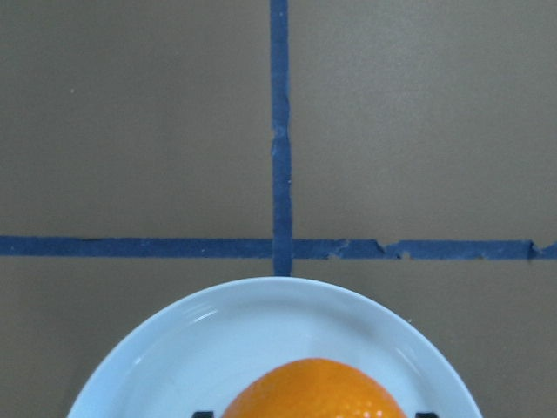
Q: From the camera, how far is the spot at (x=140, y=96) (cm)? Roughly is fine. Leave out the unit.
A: 21
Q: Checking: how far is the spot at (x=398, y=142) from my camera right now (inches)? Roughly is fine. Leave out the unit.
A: 8
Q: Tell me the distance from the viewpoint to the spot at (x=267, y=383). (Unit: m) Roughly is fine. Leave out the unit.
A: 0.16
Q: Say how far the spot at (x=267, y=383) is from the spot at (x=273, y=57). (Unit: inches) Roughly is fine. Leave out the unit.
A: 6
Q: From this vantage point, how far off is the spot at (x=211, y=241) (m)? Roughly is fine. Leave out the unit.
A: 0.20
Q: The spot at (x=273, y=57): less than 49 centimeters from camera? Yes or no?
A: yes
